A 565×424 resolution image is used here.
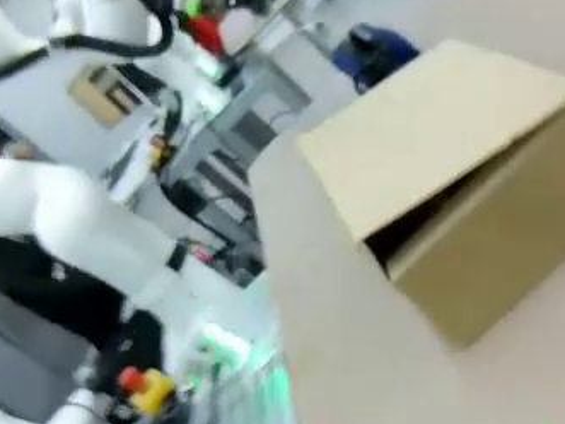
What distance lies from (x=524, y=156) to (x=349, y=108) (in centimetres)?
23.8

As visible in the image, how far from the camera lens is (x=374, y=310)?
1.786 feet

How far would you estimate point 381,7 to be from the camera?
4.11 meters

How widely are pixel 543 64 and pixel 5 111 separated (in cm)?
564.4

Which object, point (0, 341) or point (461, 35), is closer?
point (461, 35)

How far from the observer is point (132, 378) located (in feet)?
3.42

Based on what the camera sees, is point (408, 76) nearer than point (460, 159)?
No

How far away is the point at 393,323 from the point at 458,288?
0.379 ft

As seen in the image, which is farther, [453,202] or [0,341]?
[0,341]

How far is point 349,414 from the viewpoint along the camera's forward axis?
0.48m

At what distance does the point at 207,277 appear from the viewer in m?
0.94

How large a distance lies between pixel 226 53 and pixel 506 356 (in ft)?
7.16

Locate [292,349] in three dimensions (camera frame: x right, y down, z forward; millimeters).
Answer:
(10, 136, 607)

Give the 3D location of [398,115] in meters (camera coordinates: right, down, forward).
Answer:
(0.096, -0.082, 0.511)

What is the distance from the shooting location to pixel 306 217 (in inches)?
30.97

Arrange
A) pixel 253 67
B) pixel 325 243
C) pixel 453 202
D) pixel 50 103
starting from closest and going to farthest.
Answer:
pixel 453 202
pixel 325 243
pixel 253 67
pixel 50 103

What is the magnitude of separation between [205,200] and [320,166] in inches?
77.57

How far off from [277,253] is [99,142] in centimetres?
514.5

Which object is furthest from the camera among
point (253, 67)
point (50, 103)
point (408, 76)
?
point (50, 103)

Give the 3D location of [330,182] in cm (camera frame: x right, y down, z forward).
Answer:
(3.7, -2.3, 47.9)

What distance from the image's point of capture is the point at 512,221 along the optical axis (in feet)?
1.28

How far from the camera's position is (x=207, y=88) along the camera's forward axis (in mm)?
2303

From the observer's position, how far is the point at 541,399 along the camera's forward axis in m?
0.34
